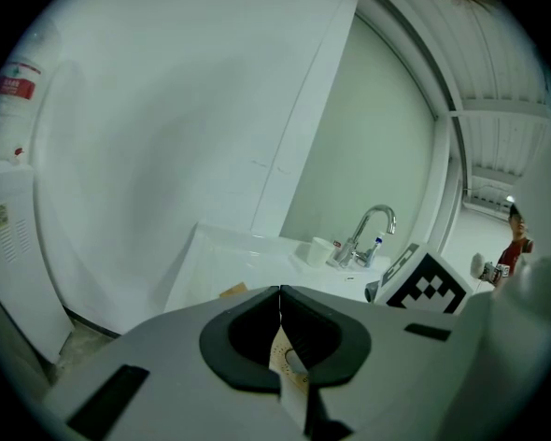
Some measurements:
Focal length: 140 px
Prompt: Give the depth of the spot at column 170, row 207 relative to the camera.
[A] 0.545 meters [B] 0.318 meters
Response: B

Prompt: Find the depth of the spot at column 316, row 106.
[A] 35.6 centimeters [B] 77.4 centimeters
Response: A

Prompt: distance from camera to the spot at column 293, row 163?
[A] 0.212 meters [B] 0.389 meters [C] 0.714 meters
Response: B

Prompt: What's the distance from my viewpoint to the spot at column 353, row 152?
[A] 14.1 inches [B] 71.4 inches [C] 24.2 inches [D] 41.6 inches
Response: C

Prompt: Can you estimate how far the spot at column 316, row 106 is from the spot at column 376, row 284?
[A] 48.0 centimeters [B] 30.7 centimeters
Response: A

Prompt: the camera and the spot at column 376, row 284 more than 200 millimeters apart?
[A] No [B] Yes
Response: A

